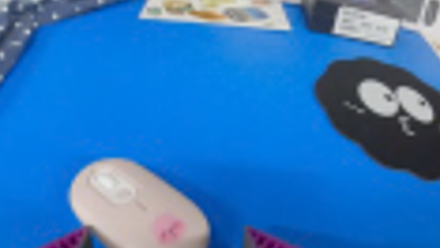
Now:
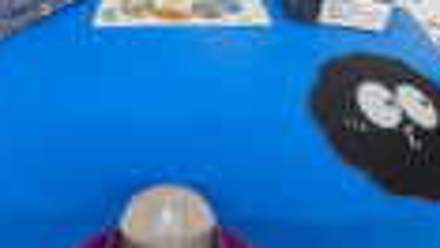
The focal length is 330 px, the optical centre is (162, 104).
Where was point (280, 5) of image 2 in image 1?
[301, 18]
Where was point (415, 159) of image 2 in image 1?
[408, 143]
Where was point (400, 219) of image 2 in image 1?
[389, 185]
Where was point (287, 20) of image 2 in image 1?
[306, 29]
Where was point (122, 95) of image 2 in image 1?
[158, 66]
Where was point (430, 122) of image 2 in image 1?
[426, 117]
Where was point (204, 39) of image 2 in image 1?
[232, 35]
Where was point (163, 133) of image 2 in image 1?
[188, 95]
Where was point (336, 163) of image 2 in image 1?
[332, 133]
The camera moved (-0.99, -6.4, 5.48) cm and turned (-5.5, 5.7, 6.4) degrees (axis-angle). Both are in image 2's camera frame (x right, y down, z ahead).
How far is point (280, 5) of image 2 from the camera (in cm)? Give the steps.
In image 1: (301, 18)
Lens distortion: too large to triangulate
Estimated depth ≈ 40.8 cm
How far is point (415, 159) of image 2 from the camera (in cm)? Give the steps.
In image 1: (408, 143)
Lens distortion: too large to triangulate
Estimated depth ≈ 23.0 cm
